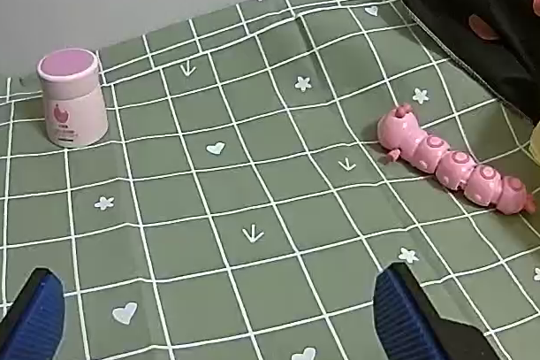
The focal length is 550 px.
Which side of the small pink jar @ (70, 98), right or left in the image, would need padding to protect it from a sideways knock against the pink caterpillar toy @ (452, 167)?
Right.
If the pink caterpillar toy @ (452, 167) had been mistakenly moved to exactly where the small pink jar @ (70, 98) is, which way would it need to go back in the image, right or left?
Right.
